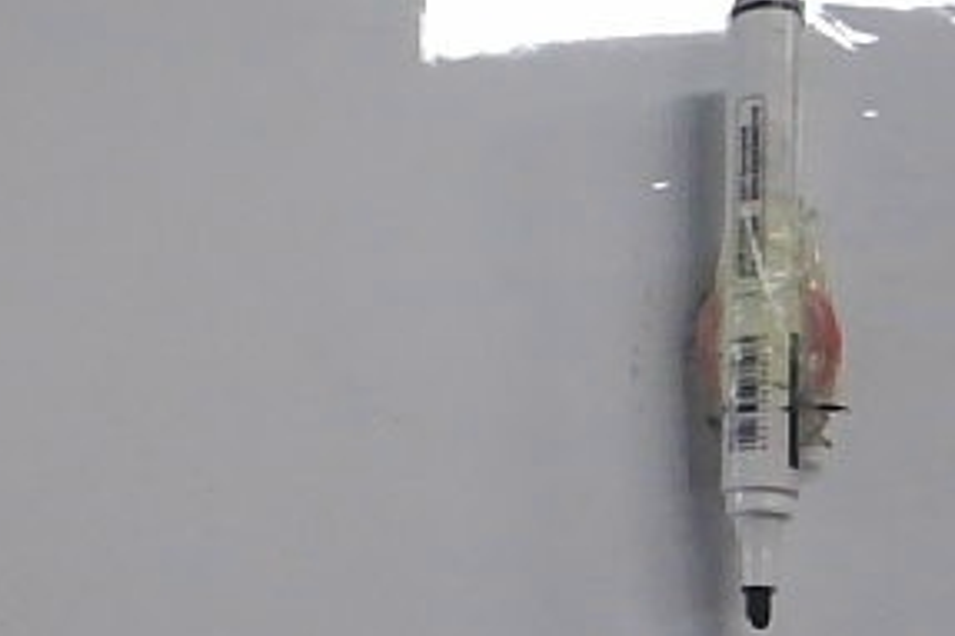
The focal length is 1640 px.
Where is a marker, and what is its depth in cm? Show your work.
Position in the image: (773, 344)
Opposite edges: (702, 309), (828, 295)
Size in pixels = sqrt((828 - 702)^2 + (309 - 295)^2) = 127 px
True size ≈ 2.5 cm
Depth = focal length * true size / size in pixels = 1640 * 2.5 / 127 = 32.3 cm
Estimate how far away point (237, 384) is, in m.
0.349
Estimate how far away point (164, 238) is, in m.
0.360
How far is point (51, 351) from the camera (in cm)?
35.2
